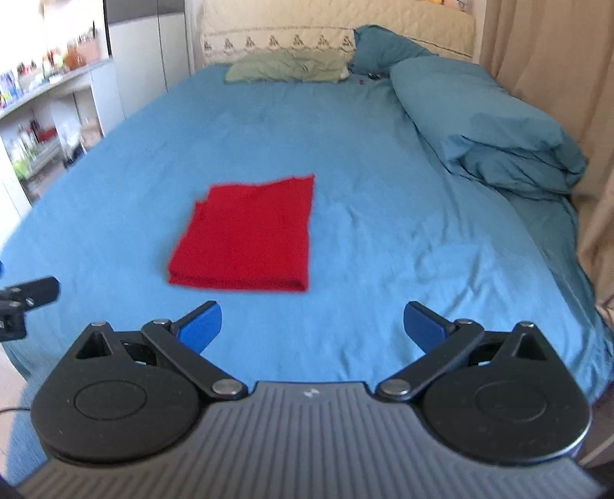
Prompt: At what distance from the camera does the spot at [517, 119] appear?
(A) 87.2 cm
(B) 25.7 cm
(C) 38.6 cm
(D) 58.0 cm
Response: (D)

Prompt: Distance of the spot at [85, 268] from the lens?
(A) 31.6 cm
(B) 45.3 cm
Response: (B)

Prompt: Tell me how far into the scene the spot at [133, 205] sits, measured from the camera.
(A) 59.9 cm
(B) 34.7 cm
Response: (A)

